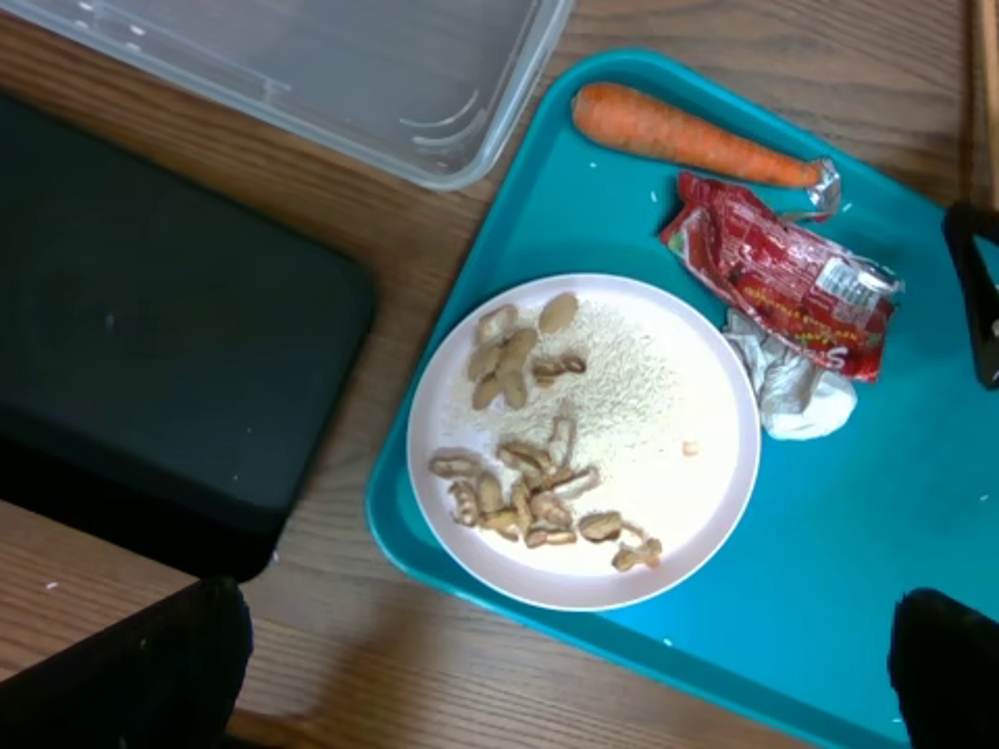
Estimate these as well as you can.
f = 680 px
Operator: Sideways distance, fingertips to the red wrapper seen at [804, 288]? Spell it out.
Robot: Five inches to the right.
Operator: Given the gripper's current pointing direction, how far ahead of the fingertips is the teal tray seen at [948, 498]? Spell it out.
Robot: Ten inches.
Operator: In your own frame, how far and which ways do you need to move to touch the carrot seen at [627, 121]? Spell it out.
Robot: One inch to the right, two inches up and eleven inches forward.
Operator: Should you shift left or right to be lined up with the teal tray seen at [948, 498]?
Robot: Right.
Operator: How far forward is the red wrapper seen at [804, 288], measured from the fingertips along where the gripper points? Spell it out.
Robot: Ten inches.
